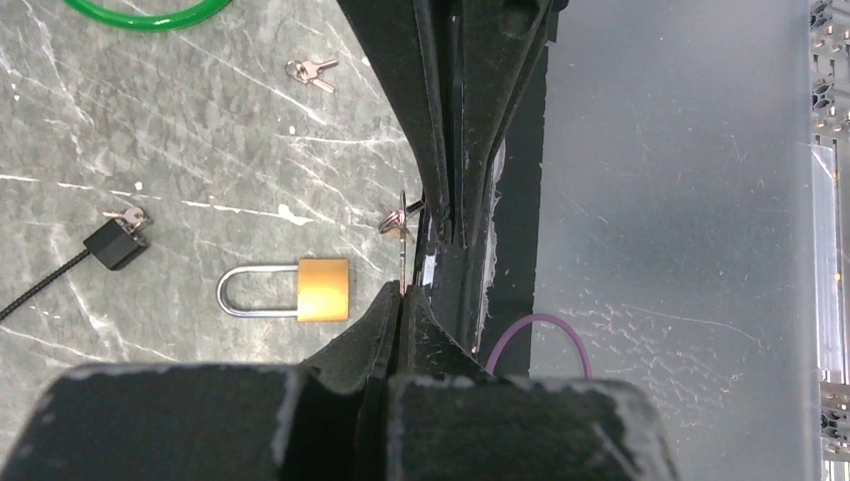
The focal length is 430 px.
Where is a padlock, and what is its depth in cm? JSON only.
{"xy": [323, 273], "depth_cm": 39.0}
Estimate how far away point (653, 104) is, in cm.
51.2
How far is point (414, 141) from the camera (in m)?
0.119
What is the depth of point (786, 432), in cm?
49.8
